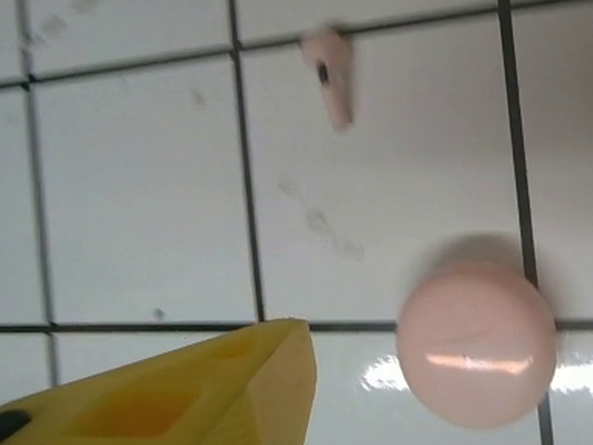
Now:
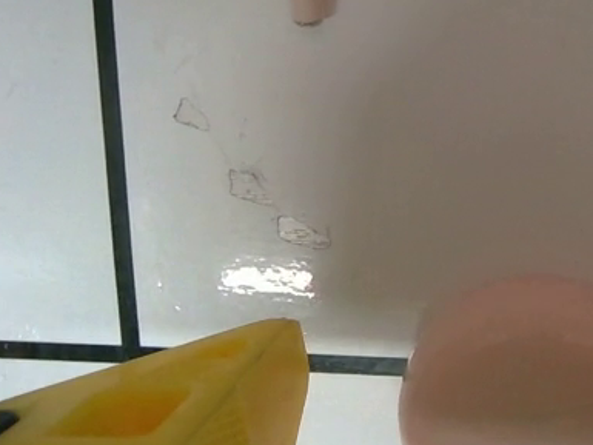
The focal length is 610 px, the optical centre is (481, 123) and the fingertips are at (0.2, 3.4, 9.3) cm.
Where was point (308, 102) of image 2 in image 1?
[344, 172]
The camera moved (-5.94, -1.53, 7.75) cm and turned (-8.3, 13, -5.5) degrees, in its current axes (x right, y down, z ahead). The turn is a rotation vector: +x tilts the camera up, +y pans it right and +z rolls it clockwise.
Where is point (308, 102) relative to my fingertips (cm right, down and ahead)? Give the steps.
Same point in image 1: (344, 172)
Lens distortion: small
With the camera's turn undone = (344, 172) rotated by (8.3, -13, 5.5) degrees = (188, 62)
Parallax in x = 188 - 308 = -120 px
Pixels from centre = 188 - 481 = -293 px
Depth = (focal length * move right - pixels from centre * move ahead) / parallax = (610 * (-5.94) - (-293) * 7.75) / (-120) = (-3623.4 - (-2270.75)) / (-120) = -1352.65 / (-120) = 11.3 cm
Right of the camera = (x - centre x) * depth / focal length = (308 - 481) * 11.3 / 610 = -3.2 cm
Down from the camera = (y - centre y) * depth / focal length = (102 - 123) * 11.3 / 610 = -0.4 cm
From the fingertips = (right, down, depth) - fingertips = (-3.2, -0.4, 11.3) - (0.2, 3.4, 9.3) = (-3.4, -3.8, 2.0) cm
Is that point where the fingertips would close? no
